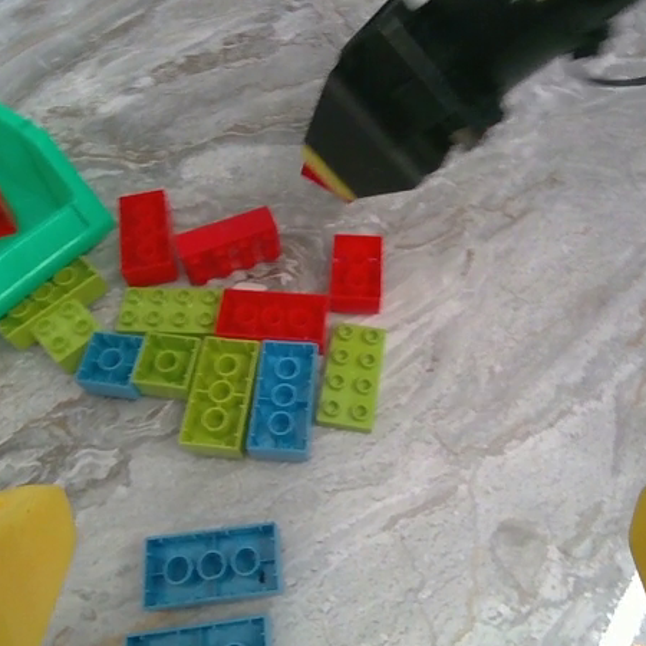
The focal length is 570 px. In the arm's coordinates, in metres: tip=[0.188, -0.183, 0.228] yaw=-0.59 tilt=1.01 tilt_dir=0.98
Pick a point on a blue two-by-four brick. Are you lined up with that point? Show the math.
Blue two-by-four brick: pixel (106, 369)
Going straight down, the gripper lands at: (353, 614)
Gap right in the picture ≈ -0.139 m
Gap up in the picture ≈ 0.119 m
Picture right, in the arm's axes = (cos(yaw), sin(yaw)) = (cos(-0.59), sin(-0.59)) = (0.831, -0.556)
Picture up, in the arm's axes = (-sin(yaw), cos(yaw)) = (0.556, 0.831)
Move = gap right × picture right + gap up × picture up = -0.139 × (0.831, -0.556) + 0.119 × (0.556, 0.831) = (-0.049, 0.176) m
Goal = tip + move = (0.188, -0.183) + (-0.049, 0.176) = (0.139, -0.007) m
Length of the move = √((-0.049)² + 0.176²) = 0.183 m
Lined up (within 0.02 m)? 0.183 ≥ 0.02, so no
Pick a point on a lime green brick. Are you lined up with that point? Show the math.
Lime green brick: pixel (214, 424)
Going straight down, the gripper lands at: (353, 614)
Gap right in the picture ≈ -0.076 m
Gap up in the picture ≈ 0.091 m
Picture right, in the arm's axes = (cos(yaw), sin(yaw)) = (cos(-0.59), sin(-0.59)) = (0.831, -0.556)
Picture up, in the arm's axes = (-sin(yaw), cos(yaw)) = (0.556, 0.831)
Move = gap right × picture right + gap up × picture up = -0.076 × (0.831, -0.556) + 0.091 × (0.556, 0.831) = (-0.013, 0.118) m
Goal = tip + move = (0.188, -0.183) + (-0.013, 0.118) = (0.175, -0.065) m
Length of the move = √((-0.013)² + 0.118²) = 0.119 m
Lined up (within 0.02 m)? 0.119 ≥ 0.02, so no
